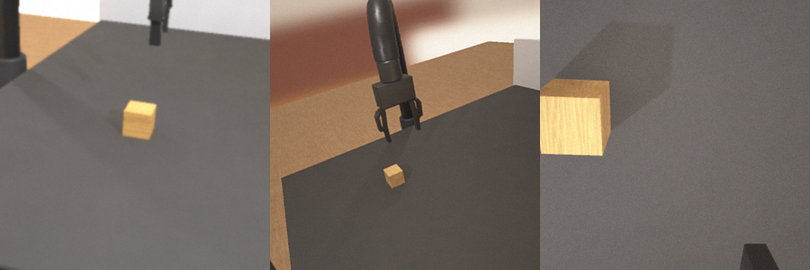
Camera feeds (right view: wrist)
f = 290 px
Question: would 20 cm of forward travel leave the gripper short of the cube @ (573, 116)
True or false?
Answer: false

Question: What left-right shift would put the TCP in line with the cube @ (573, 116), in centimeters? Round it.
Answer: left 5 cm

